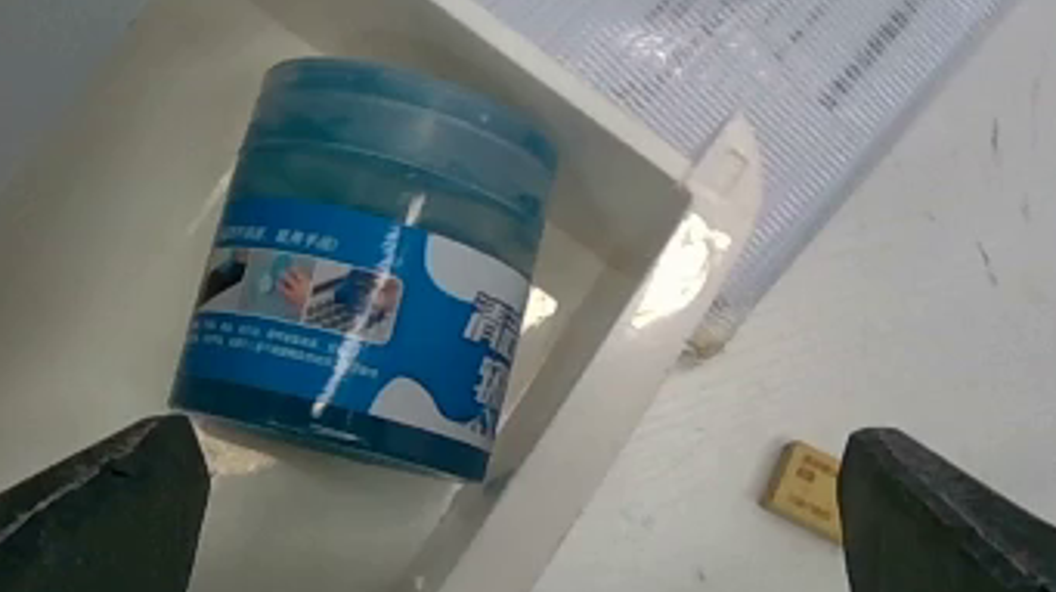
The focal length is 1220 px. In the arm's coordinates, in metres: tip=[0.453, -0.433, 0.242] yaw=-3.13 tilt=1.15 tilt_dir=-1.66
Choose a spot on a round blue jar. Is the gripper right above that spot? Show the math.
Round blue jar: pixel (366, 283)
Going straight down, the gripper lands at: (415, 531)
Gap right in the image ~ -0.016 m
Gap up in the image ~ 0.039 m
Image right, in the arm's axes = (cos(yaw), sin(yaw)) = (cos(-3.13), sin(-3.13)) = (-1.000, -0.012)
Image up, in the arm's axes = (-sin(yaw), cos(yaw)) = (0.012, -1.000)
Move = gap right * image right + gap up * image up = -0.016 * (-1.000, -0.012) + 0.039 * (0.012, -1.000) = (0.016, -0.039) m
Target = tip + move = (0.453, -0.433) + (0.016, -0.039) = (0.469, -0.472) m
Length of the move = sqrt(0.016**2 + (-0.039)**2) = 0.042 m
Lined up (within 0.02 m)? 0.042 >= 0.02, so no
